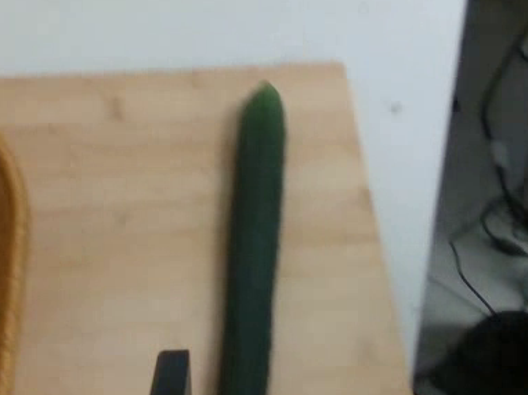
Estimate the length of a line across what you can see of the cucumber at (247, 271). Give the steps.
True span ≈ 3.3 cm
Edges: (227, 270), (274, 274)
Span in pixels = √((274 − 227)² + (274 − 270)²) = 47 px
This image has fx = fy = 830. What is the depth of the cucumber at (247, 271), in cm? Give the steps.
Distance = focal length × true span ÷ span in pixels = 830 × 3.3 ÷ 47 = 58.3 cm
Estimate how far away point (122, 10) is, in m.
0.69
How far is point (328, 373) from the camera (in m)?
0.58
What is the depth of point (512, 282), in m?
1.29
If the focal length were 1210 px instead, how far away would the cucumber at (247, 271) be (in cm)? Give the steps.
Distance = focal length × true span ÷ span in pixels = 1210 × 3.3 ÷ 47 = 85.0 cm
